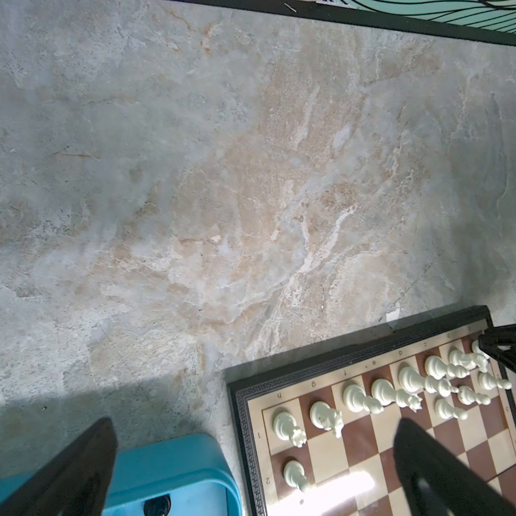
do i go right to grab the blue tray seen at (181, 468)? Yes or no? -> no
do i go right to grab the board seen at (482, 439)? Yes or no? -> yes
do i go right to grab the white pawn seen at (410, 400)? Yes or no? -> yes
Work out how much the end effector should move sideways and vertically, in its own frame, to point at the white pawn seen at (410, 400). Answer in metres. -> Go 0.121 metres right and 0.097 metres down.
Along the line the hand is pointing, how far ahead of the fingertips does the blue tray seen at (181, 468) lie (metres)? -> Around 0.044 metres forward.
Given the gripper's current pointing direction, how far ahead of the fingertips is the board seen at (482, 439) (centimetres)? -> Something like 11.7 centimetres.
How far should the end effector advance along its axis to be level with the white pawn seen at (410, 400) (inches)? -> Roughly 3.6 inches.
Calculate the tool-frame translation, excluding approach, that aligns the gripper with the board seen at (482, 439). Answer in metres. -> The gripper should go 0.223 metres right and 0.179 metres down.
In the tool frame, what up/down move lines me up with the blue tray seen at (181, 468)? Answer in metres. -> The gripper should go 0.091 metres down.
